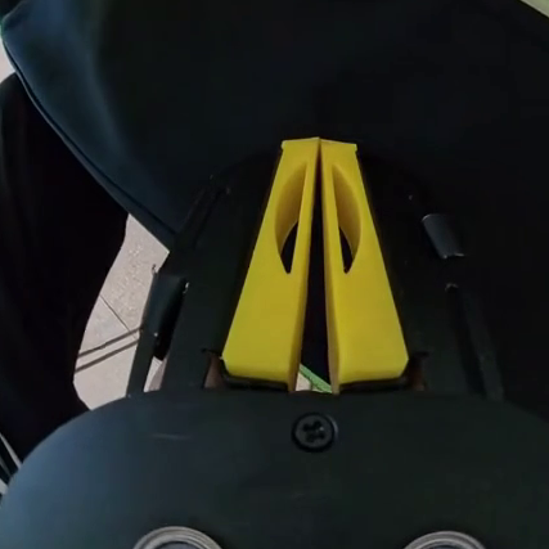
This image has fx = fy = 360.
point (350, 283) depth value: 7.7 cm
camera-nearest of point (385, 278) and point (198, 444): point (198, 444)
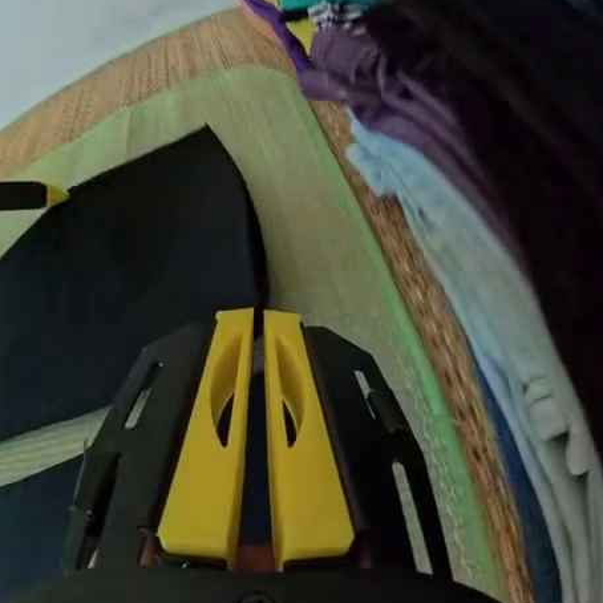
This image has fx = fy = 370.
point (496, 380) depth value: 18.4 cm
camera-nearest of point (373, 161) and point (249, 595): point (249, 595)
